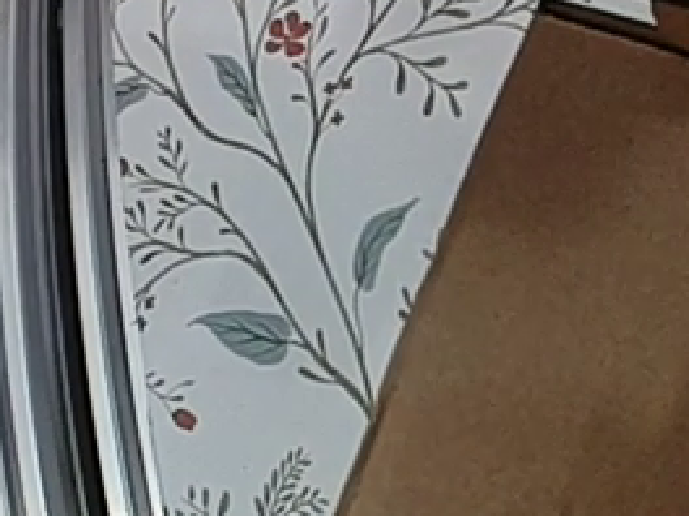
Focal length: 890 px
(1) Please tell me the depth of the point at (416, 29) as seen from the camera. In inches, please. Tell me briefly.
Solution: The range from the camera to the point at (416, 29) is 10 inches.
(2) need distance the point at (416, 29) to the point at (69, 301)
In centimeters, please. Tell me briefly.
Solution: As the crow flies, the point at (416, 29) to the point at (69, 301) is 15 centimeters.
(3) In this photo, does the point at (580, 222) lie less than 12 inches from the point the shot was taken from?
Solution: Yes.
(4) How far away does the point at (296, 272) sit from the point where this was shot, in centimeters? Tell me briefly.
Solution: The camera sees the point at (296, 272) at a depth of 25 centimeters.
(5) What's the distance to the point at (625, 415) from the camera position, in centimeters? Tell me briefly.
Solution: The camera sees the point at (625, 415) at a depth of 12 centimeters.
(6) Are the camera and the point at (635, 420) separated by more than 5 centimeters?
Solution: Yes.
